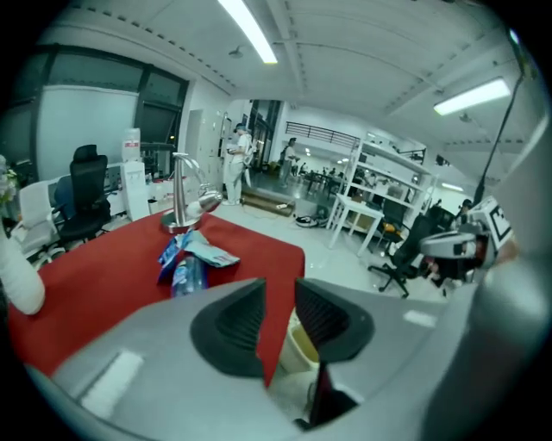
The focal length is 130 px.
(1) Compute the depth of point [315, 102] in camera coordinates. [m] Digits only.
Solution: 2.30
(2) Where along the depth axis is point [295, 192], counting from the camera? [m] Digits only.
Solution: 3.75
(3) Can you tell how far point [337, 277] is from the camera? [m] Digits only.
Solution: 1.36
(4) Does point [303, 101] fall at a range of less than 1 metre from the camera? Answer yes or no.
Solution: no
